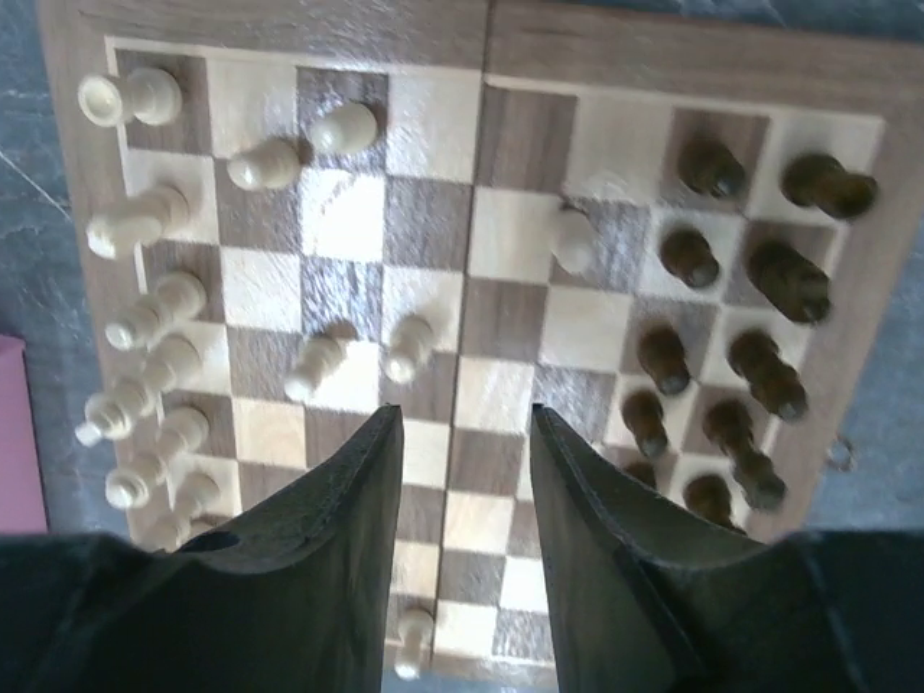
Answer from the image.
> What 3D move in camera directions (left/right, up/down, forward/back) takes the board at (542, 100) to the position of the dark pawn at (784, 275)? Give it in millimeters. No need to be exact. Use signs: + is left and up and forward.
-71, -55, -8
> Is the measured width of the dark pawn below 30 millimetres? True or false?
True
